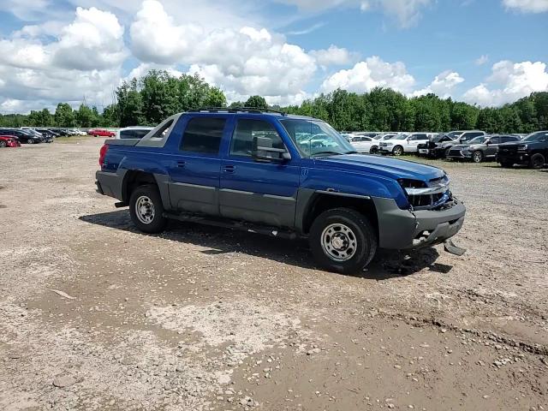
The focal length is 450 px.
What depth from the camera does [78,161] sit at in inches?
955

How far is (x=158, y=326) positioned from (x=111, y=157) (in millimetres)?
4513

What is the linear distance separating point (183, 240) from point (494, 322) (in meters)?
4.53

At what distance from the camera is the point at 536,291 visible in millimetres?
4941

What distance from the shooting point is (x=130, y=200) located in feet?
24.7

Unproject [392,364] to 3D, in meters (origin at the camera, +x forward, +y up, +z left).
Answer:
(3.45, -1.22, -0.91)

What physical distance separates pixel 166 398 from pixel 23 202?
919cm

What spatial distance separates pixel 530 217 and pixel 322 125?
199 inches

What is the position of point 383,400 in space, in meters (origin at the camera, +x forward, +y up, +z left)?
(3.00, -1.30, -0.73)

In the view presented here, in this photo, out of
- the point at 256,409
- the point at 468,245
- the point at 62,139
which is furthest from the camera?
the point at 62,139

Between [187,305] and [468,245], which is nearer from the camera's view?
[187,305]

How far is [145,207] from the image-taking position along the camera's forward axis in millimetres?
7398

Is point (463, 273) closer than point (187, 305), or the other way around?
point (187, 305)

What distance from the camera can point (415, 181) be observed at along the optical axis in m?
5.20

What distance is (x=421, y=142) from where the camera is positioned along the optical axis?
33.3 metres

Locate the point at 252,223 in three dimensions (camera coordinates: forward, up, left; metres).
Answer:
(6.26, -0.26, 0.30)

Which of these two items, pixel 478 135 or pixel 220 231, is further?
pixel 478 135

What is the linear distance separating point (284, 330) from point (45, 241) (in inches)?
184

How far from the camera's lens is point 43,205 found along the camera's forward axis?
999 cm

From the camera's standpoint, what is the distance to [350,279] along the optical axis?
5.30 metres

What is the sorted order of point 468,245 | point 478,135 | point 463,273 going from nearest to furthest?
point 463,273 → point 468,245 → point 478,135

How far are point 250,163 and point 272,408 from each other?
3756 millimetres

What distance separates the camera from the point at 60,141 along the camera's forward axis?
61094 millimetres
